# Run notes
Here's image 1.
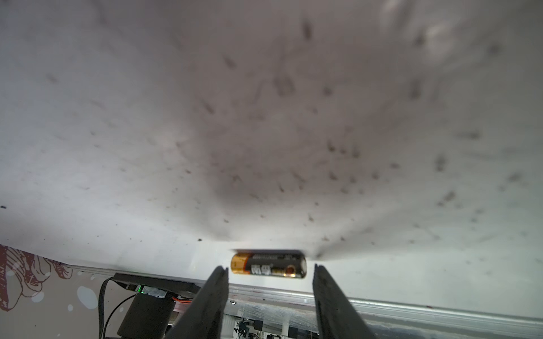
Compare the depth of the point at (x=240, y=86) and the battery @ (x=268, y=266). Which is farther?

the battery @ (x=268, y=266)

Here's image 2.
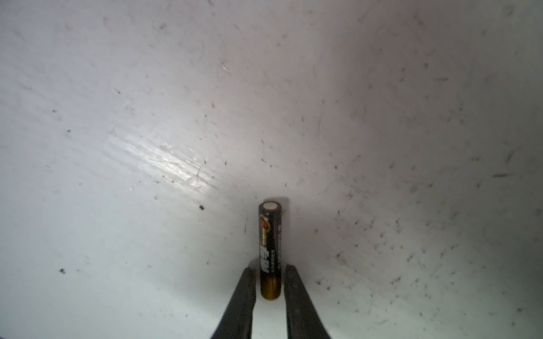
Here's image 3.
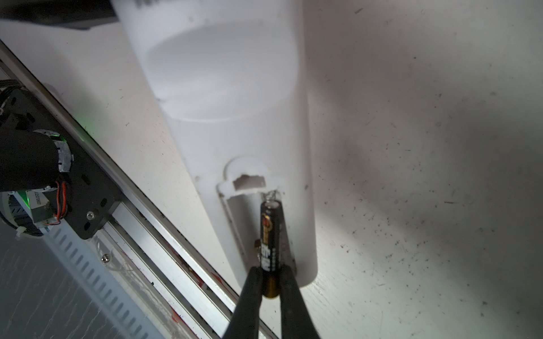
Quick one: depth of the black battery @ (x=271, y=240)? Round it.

approx. 3 in

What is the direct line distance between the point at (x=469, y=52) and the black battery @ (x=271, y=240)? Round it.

approx. 9 in

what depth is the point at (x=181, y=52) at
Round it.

approx. 2 in

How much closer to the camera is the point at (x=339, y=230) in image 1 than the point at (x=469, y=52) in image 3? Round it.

4 in

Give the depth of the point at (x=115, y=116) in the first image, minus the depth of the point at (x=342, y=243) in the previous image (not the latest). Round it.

-2 in

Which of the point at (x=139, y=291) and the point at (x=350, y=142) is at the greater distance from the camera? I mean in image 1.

the point at (x=139, y=291)

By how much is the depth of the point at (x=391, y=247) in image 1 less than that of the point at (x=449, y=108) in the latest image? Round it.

4 in

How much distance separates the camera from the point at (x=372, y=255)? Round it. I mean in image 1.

approx. 3 in

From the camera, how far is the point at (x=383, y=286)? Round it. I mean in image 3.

approx. 7 in

